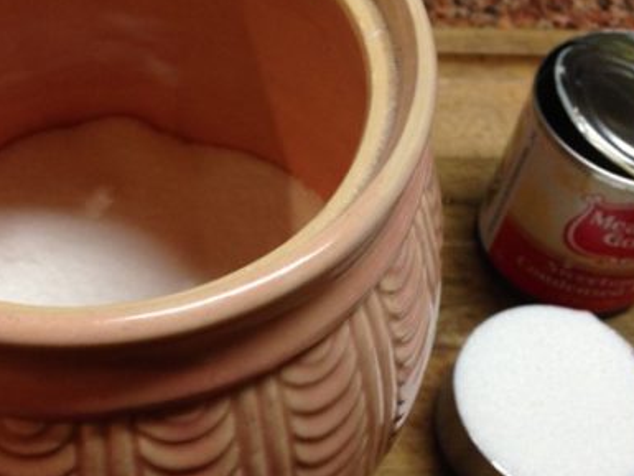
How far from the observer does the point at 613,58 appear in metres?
0.52

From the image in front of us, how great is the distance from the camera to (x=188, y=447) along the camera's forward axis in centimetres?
27

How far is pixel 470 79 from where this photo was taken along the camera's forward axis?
58 cm

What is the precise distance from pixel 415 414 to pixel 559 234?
102mm

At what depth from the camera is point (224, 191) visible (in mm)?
465

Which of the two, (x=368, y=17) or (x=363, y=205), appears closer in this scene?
(x=363, y=205)

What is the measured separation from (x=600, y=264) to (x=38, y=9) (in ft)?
0.87

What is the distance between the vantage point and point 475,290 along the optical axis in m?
0.51

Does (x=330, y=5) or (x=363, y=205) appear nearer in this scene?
(x=363, y=205)

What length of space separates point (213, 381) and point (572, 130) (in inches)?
10.2

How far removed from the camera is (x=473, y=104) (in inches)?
22.4

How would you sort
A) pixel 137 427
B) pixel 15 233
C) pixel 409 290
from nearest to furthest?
pixel 137 427 < pixel 409 290 < pixel 15 233

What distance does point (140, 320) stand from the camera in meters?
0.24

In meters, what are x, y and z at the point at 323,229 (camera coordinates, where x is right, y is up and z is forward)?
(0.00, 0.00, 0.27)

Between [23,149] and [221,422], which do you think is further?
[23,149]

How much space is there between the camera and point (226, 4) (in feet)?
1.36

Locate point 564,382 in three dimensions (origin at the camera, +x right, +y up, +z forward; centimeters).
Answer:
(10, -6, 45)

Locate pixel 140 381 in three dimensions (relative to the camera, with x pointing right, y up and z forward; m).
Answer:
(-0.04, -0.03, 0.25)

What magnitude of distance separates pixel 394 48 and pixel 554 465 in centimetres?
19

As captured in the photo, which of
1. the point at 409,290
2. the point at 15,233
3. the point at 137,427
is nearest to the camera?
the point at 137,427

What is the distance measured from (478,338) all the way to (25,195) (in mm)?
206

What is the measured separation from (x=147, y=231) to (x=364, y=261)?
20cm

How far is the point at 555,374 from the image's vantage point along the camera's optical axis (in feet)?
1.48
